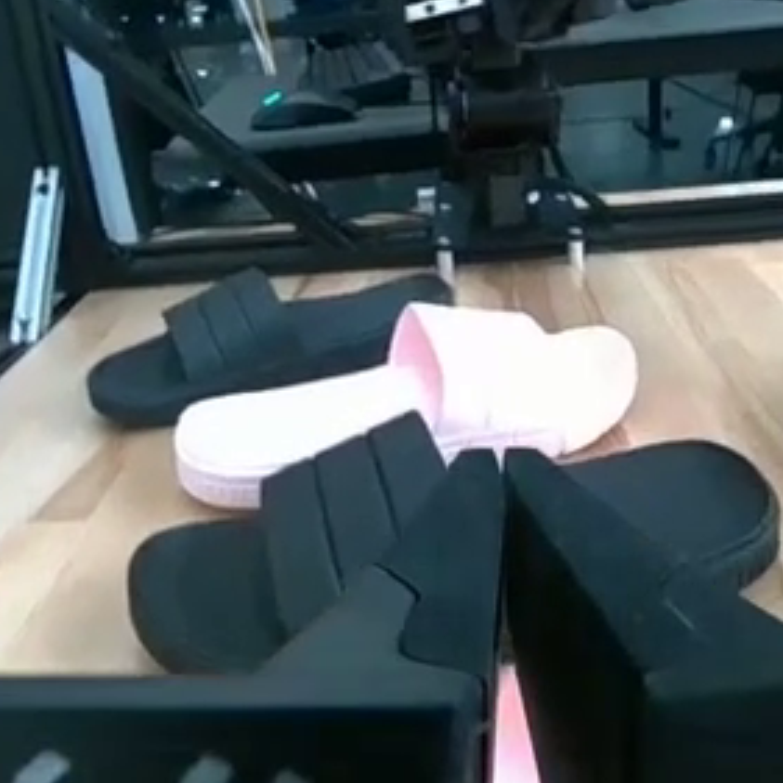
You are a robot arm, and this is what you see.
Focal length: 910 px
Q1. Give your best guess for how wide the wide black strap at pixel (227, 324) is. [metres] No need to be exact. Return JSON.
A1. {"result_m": 0.07}

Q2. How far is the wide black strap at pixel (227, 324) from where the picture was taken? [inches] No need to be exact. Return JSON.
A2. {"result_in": 21}

